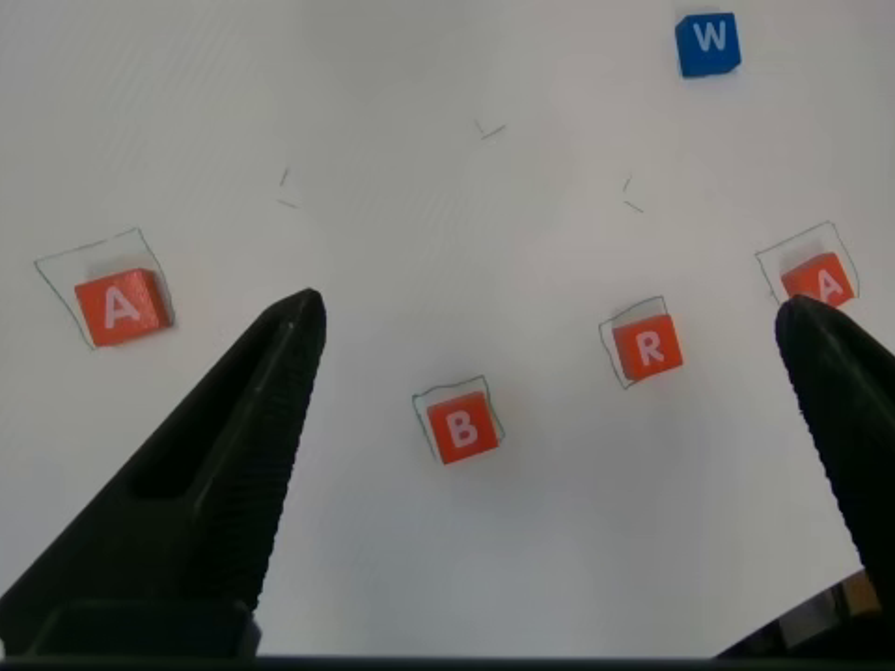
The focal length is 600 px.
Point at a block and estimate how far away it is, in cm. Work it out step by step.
Pixel: (123, 306)
Edges: (112, 276), (133, 338)
Apparent size = sqrt((133 - 112)^2 + (338 - 276)^2) = 65 px
Real size ≈ 3.0 cm
Distance from the camera = focal length * real size / apparent size = 600 * 3.0 / 65 = 27.7 cm
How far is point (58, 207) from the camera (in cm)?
28.5
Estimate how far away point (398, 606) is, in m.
0.31
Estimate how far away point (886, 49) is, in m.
0.37
